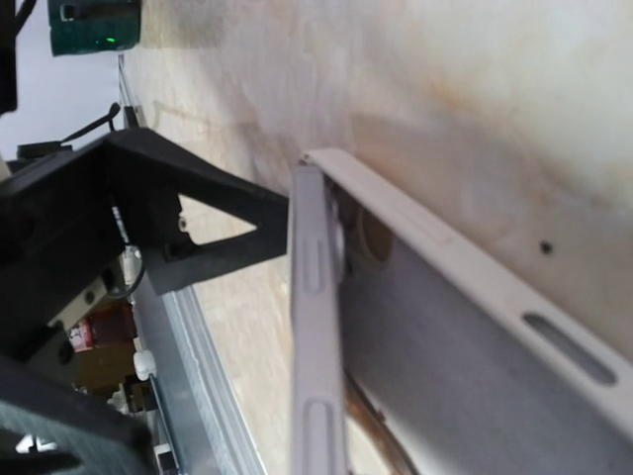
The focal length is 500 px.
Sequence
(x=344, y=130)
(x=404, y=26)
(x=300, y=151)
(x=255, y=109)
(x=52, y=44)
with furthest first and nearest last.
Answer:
(x=52, y=44) > (x=255, y=109) > (x=300, y=151) > (x=344, y=130) > (x=404, y=26)

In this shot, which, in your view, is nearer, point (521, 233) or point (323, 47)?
point (521, 233)

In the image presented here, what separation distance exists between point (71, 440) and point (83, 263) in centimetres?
10.4

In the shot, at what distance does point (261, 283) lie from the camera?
23.3 centimetres

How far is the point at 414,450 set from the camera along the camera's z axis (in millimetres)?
127

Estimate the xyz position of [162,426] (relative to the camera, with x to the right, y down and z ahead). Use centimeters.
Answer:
(-25.3, 31.9, 80.9)

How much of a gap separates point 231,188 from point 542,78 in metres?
0.109

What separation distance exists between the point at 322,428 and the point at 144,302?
0.698m

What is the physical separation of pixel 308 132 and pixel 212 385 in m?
0.270

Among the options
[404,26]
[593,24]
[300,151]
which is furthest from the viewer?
[300,151]

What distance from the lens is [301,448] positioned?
0.199 ft

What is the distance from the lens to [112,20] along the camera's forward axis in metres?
0.431

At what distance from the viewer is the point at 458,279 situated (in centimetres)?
8.7

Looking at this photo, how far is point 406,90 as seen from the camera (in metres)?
0.115

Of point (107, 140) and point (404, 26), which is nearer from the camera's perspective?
point (404, 26)

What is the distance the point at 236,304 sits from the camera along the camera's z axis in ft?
0.916

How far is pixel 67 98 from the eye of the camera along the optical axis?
67.2cm

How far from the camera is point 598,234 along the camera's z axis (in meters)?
0.075

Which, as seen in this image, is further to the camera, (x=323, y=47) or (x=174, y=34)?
(x=174, y=34)

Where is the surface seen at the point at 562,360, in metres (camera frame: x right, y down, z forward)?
(0.038, 0.019, 0.071)

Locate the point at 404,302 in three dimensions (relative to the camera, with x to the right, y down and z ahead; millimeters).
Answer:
(23, 16, 123)

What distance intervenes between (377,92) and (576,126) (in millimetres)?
60

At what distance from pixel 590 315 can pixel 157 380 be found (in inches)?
30.40
